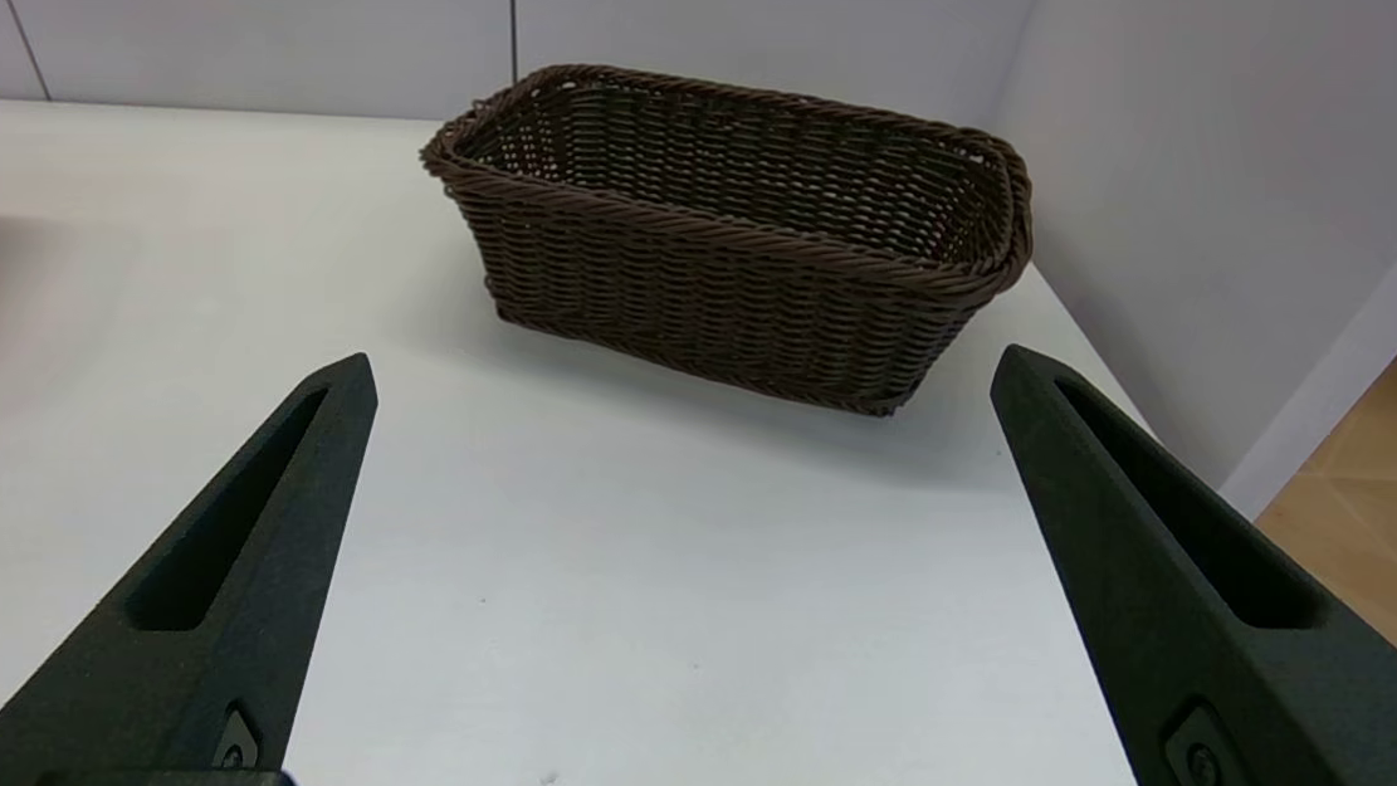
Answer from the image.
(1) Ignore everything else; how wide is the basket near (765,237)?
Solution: 25.7 cm
